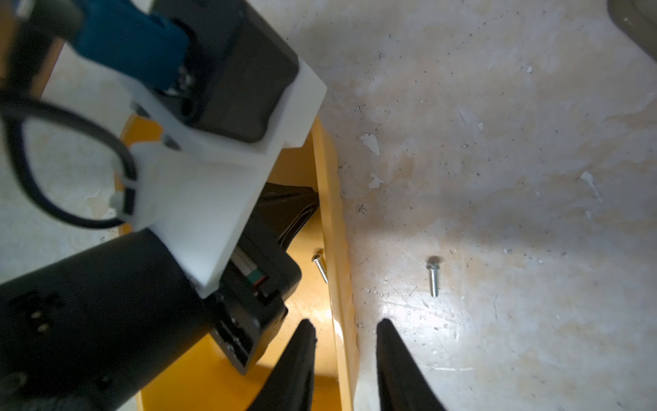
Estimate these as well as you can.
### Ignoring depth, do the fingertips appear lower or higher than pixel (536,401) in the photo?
higher

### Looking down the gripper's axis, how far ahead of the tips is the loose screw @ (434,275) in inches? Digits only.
2.6

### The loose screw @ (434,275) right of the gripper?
yes

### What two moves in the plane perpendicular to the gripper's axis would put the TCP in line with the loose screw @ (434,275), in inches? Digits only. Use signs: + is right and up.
2.8, -1.2

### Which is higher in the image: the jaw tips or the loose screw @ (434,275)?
the loose screw @ (434,275)

